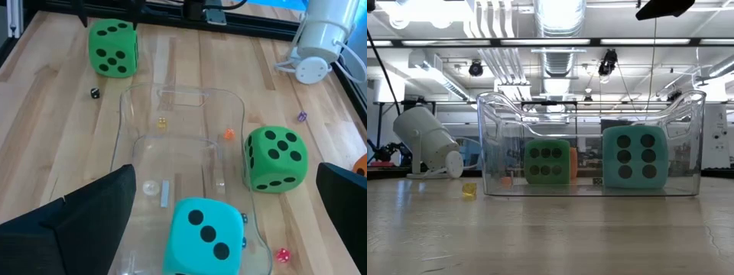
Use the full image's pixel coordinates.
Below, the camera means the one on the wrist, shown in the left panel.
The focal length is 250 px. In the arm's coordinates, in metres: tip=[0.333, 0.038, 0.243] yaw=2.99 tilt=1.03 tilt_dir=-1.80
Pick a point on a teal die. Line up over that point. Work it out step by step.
Teal die: pixel (204, 237)
Where the gripper would land: (198, 263)
Offset right in the picture ≈ 0.004 m
Offset up in the picture ≈ 0.025 m
Picture right, in the arm's axes = (cos(yaw), sin(yaw)) = (cos(2.99), sin(2.99)) = (-0.989, 0.151)
Picture up, in the arm's axes = (-sin(yaw), cos(yaw)) = (-0.151, -0.989)
Move = offset right * picture right + offset up * picture up = 0.004 * (-0.989, 0.151) + 0.025 * (-0.151, -0.989) = (-0.008, -0.024) m
New position = tip + move = (0.333, 0.038) + (-0.008, -0.024) = (0.325, 0.014) m
Length of the move = sqrt((-0.008)^2 + (-0.024)^2) = 0.025 m
Lined up before moving (within 0.02 m)? 0.025 >= 0.02, so no
